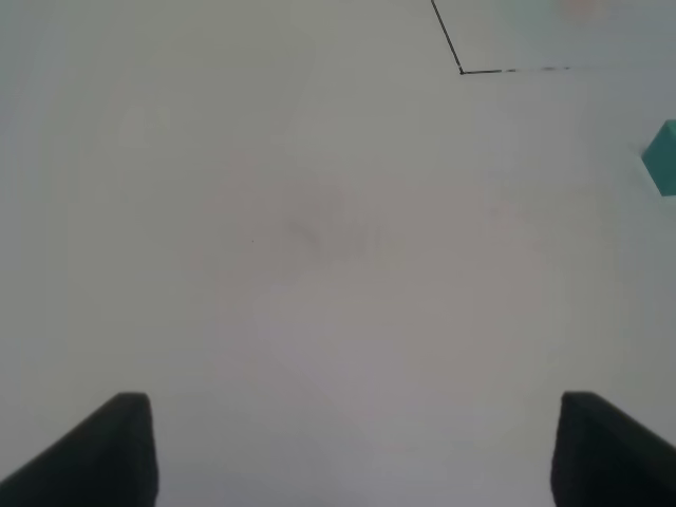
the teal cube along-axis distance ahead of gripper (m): 0.35
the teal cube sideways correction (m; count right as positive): 0.23
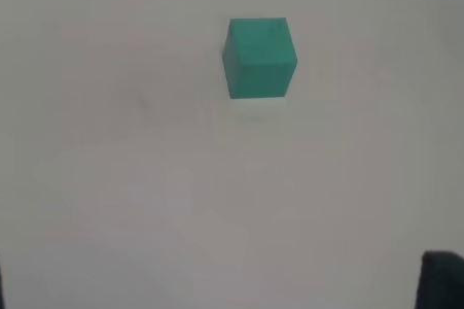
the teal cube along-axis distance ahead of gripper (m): 0.28
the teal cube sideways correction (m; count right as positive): 0.04
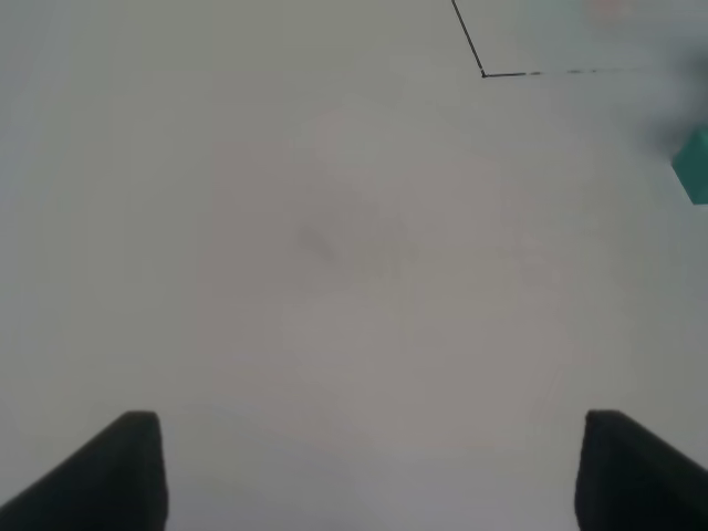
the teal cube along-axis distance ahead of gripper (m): 0.35
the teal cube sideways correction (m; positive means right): 0.23
